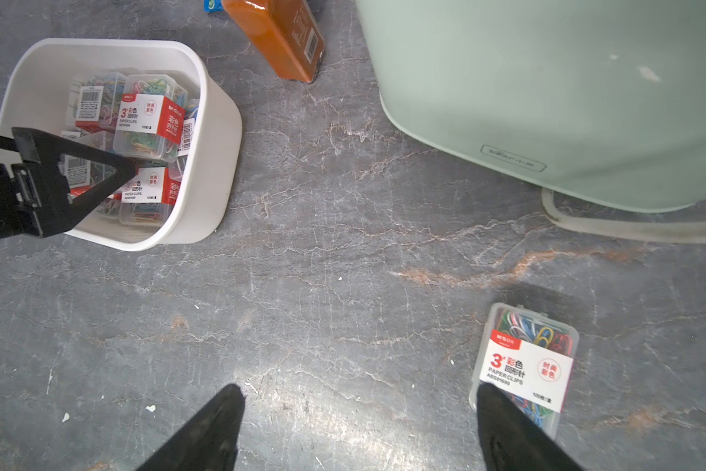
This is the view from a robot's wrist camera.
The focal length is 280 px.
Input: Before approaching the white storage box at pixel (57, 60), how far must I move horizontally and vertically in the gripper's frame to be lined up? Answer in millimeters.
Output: Left by 308 millimetres, then up by 107 millimetres.
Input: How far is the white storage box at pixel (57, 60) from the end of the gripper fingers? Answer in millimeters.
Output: Roughly 416 millimetres.
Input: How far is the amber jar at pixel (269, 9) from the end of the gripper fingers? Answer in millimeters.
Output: Roughly 226 millimetres.
